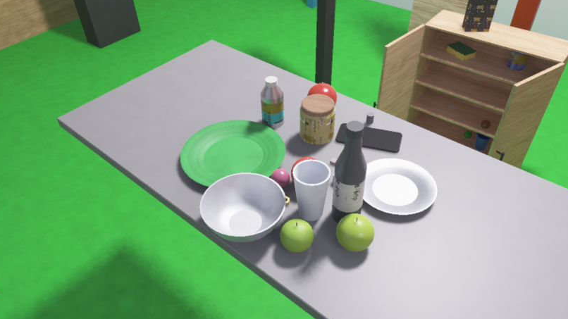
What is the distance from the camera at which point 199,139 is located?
1.120 meters

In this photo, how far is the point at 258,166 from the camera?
1054 millimetres

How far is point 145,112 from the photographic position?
1236 millimetres

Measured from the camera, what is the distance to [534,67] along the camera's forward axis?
2008 mm

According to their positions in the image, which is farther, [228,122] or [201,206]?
[228,122]

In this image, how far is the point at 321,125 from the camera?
1068 millimetres

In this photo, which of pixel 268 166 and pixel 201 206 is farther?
pixel 268 166

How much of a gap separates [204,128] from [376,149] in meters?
0.431

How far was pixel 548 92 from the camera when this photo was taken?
1.820 m

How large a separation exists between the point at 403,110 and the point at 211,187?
158.7 cm

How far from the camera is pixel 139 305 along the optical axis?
1.828 m

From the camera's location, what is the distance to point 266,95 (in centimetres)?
111.0

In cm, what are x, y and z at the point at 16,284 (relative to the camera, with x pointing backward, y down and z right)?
(-191.5, 53.5, -114.7)

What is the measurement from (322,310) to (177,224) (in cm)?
148.1

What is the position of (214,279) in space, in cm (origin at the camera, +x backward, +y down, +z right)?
(-191.3, 51.1, -29.5)

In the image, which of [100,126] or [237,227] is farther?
[100,126]

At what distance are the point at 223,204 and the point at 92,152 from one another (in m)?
1.882
